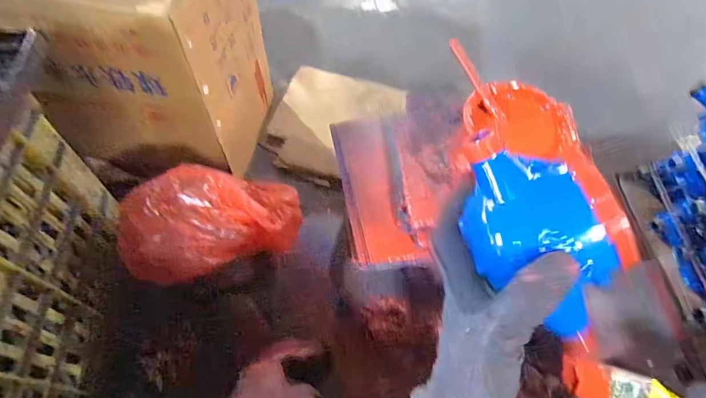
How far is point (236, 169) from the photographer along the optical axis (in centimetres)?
92.8

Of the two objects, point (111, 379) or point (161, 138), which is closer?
point (111, 379)

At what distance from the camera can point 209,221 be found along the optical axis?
584 mm

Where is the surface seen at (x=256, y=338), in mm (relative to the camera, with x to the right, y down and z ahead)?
(-185, 269, 800)

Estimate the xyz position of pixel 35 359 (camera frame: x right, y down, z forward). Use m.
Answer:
(-0.393, 0.199, 0.514)

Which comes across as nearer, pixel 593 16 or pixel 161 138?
pixel 161 138

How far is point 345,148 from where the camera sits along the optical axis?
0.648 m

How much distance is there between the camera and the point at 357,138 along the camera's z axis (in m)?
0.657

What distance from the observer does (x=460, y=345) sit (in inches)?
9.42

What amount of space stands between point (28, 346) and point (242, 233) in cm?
28.3

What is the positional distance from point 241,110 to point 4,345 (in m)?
0.564

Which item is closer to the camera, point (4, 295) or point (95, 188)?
point (4, 295)

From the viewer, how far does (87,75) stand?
71.8cm

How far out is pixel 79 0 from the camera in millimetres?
597

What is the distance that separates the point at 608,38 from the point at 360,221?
1075 mm

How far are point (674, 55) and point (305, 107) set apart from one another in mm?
1327

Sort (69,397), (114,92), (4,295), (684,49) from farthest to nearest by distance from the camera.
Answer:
1. (684,49)
2. (114,92)
3. (69,397)
4. (4,295)

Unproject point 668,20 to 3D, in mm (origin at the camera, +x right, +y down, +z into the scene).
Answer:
(1217, -690, 1606)

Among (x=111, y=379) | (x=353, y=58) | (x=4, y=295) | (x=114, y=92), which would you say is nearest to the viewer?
(x=4, y=295)

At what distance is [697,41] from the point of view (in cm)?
149.4

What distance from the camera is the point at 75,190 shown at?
60.5 centimetres

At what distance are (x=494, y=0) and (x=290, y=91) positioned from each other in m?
0.762

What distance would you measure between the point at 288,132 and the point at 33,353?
67.5 centimetres
